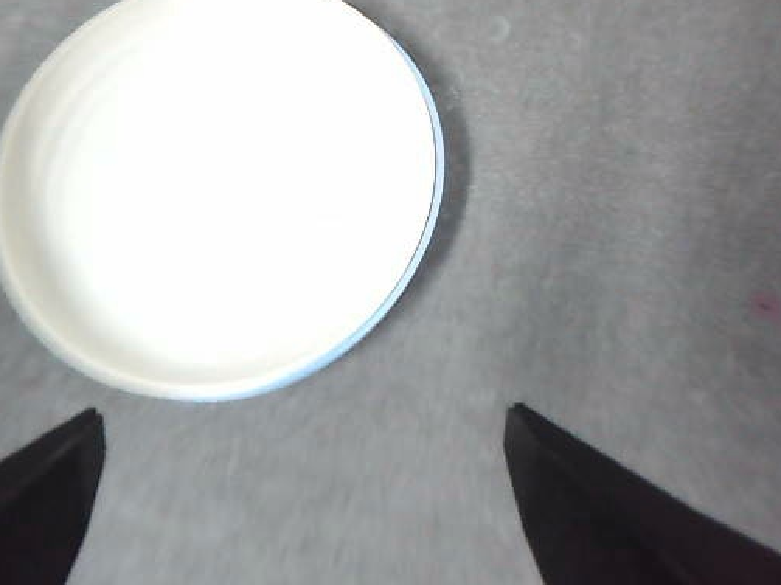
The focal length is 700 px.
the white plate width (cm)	21.1
